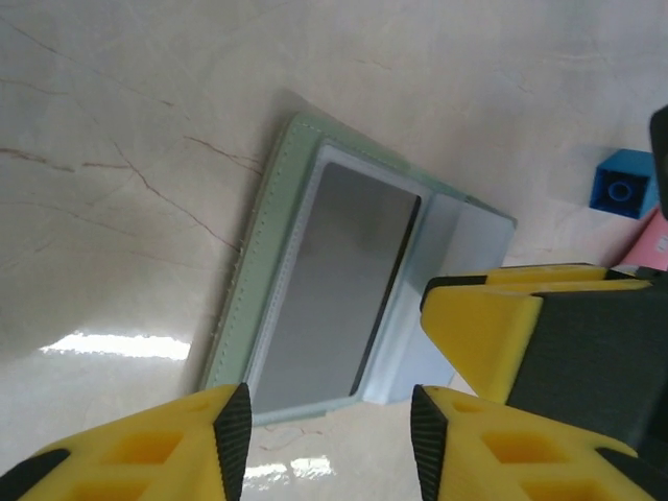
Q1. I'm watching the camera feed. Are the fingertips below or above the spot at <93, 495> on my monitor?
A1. In the picture, the fingertips are above the spot at <93, 495>.

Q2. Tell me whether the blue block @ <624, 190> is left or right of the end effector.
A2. Right.

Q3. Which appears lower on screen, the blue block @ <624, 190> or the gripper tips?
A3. The gripper tips are lower in the picture.

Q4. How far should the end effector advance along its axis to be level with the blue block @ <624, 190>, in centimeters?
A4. 19.1 centimeters from the fingertips.

